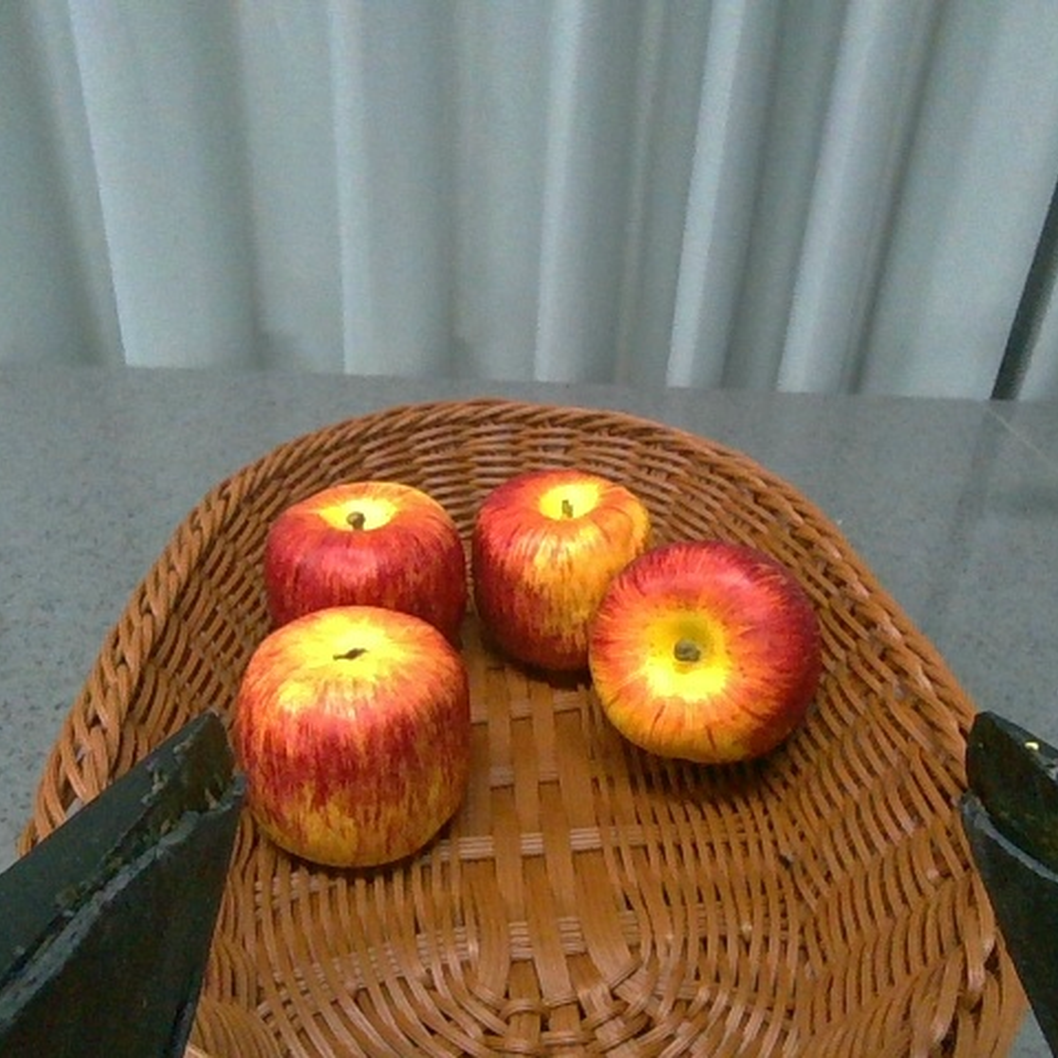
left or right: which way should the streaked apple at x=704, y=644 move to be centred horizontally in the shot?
left
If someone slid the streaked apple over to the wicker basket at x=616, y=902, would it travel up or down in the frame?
down
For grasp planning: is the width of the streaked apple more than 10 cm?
no
